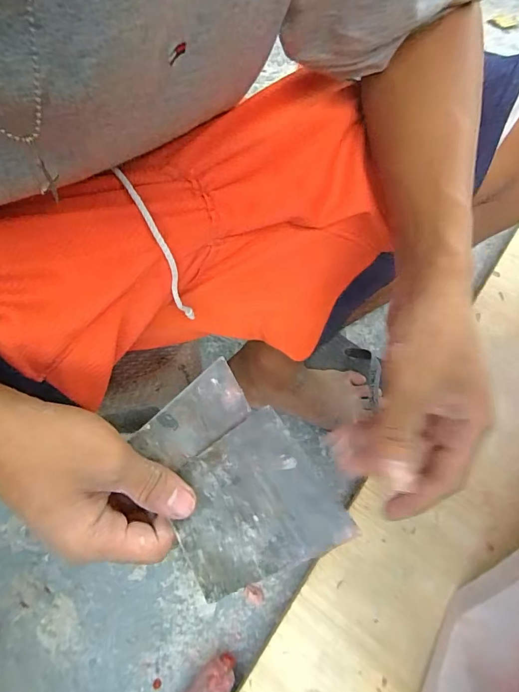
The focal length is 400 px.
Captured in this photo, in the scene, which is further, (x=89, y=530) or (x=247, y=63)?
(x=247, y=63)

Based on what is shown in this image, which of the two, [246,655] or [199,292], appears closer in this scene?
[199,292]

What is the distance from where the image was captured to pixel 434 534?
1.632ft

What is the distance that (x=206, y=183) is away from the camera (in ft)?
1.025

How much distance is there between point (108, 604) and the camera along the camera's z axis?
0.480 meters

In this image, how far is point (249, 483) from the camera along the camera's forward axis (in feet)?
0.870

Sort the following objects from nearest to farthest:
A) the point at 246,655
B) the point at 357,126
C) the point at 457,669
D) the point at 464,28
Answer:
the point at 464,28, the point at 357,126, the point at 457,669, the point at 246,655

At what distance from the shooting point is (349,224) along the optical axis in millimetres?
337

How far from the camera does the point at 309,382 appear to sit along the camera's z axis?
54.4 centimetres

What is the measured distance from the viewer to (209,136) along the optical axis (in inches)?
12.59

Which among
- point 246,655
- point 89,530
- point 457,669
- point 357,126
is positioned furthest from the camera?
point 246,655

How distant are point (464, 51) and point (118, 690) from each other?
681 mm

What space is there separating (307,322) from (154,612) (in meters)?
0.388

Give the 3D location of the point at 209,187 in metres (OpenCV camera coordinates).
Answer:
(-0.039, -0.123, 0.312)

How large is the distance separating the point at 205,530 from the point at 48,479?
0.095 metres

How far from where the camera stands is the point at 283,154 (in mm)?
325

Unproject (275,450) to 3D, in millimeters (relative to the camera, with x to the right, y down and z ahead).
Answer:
(11, 73, 282)

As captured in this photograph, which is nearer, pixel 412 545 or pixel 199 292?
pixel 199 292

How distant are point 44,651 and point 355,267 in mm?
551

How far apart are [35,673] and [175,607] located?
0.548 feet

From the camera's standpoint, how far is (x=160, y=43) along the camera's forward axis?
0.197 m

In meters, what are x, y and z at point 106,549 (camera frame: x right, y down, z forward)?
(-0.085, 0.113, 0.222)

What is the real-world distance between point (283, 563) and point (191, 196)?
0.262 meters
